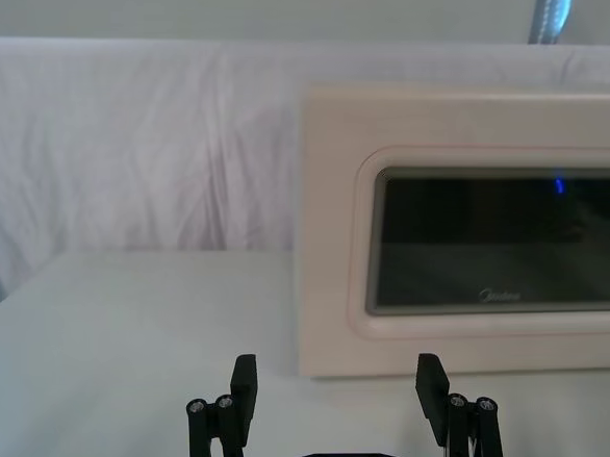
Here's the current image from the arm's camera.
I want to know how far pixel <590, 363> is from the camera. 365 mm
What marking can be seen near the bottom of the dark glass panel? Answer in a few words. A faint Midea logo
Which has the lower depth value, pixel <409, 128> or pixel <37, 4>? Pixel <409, 128>
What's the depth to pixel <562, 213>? 313 mm
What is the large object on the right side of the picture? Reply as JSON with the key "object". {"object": "microwave oven"}
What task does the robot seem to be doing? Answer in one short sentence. The gripper is open and facing a microwave, perhaps about to interact with it, but the exact task isn't clear.
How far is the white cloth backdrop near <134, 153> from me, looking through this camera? 637 mm
